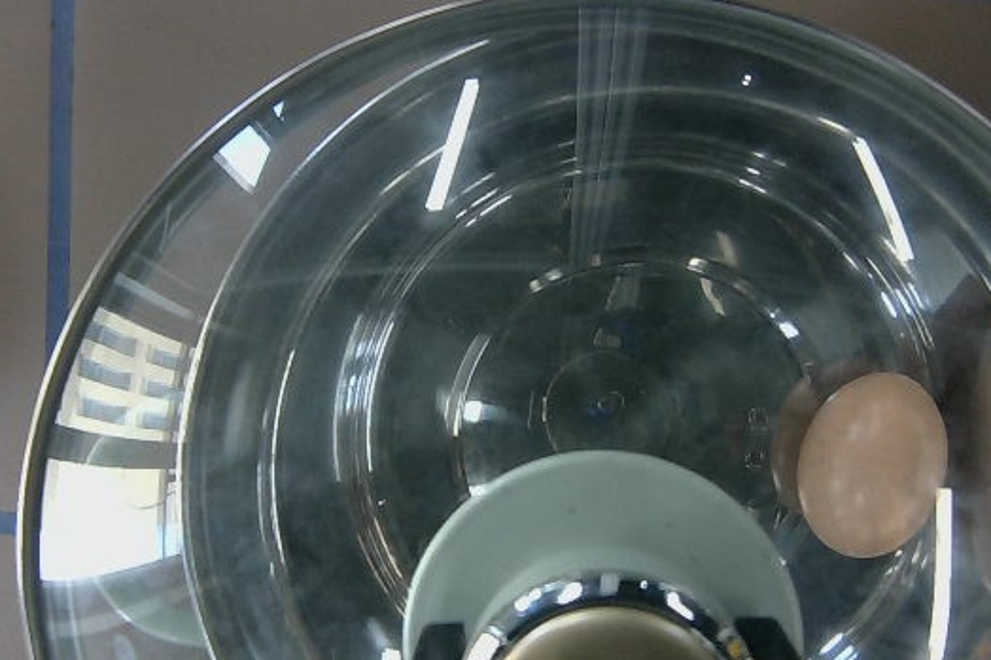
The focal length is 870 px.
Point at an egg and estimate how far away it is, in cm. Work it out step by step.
Location: (874, 451)
Edge pixels: (871, 373), (871, 556)
Size in pixels = 556 - 373 = 183 px
Physical size ≈ 5.3 cm
Distance = focal length * physical size / size in pixels = 870 * 5.3 / 183 = 25.2 cm
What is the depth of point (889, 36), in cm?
32.8
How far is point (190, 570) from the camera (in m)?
0.214
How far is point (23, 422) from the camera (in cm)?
36.9
